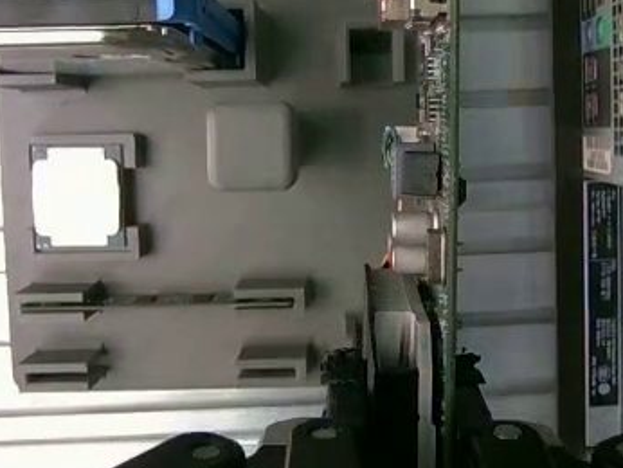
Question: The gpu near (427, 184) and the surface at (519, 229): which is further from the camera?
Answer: surface at (519, 229)

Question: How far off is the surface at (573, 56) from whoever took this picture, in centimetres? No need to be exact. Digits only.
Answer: 34

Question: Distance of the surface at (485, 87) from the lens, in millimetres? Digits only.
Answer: 364

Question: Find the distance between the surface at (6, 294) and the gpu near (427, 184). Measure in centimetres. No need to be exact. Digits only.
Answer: 32

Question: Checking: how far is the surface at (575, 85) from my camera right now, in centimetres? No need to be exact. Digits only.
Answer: 35

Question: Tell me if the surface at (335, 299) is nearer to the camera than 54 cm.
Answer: Yes.

